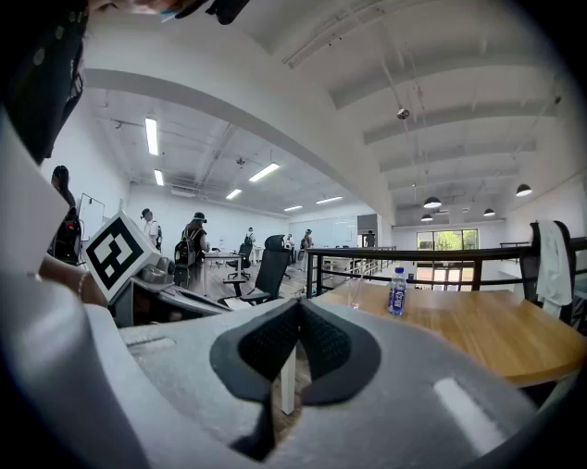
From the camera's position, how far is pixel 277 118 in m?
1.23

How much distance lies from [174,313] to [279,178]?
19.138ft

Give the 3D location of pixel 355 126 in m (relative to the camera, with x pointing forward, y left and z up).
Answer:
(2.835, -1.588, 2.748)

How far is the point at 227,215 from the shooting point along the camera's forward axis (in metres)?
6.47

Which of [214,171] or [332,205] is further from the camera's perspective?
[332,205]

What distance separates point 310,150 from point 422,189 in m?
6.13

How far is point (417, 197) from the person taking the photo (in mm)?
5386

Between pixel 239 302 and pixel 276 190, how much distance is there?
5.83 meters

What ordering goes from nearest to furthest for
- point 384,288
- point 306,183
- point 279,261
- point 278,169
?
point 384,288 < point 279,261 < point 278,169 < point 306,183

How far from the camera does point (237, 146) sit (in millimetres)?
3518

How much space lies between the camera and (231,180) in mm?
5629

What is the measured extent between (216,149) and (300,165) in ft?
8.83

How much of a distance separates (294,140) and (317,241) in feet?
17.59

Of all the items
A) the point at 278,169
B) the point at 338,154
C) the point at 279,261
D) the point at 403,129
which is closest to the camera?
the point at 279,261

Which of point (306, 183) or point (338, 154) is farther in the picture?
point (306, 183)

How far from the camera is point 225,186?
20.105 ft

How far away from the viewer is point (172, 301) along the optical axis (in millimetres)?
103

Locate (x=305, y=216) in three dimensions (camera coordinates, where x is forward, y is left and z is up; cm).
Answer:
(687.9, -62.0, 87.4)

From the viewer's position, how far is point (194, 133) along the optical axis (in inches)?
104.42

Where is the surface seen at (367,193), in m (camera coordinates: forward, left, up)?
(3.051, -1.765, 0.972)

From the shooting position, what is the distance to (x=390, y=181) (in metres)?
4.99

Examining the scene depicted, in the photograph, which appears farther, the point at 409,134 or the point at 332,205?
the point at 332,205

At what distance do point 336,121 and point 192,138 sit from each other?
3.58 metres
